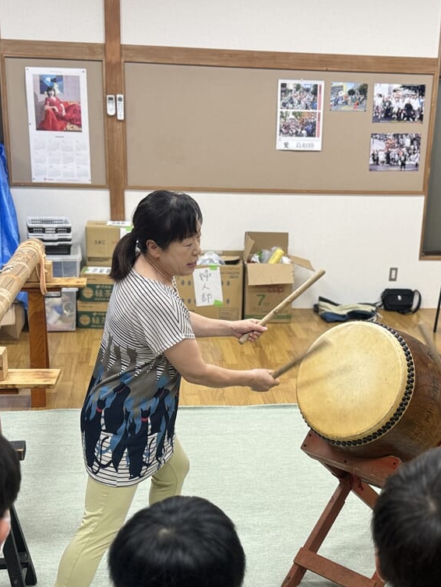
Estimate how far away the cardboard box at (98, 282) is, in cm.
585.2
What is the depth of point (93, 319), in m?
5.941
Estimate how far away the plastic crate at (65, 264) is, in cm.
582.8
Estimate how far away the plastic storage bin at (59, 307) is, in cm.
582.4
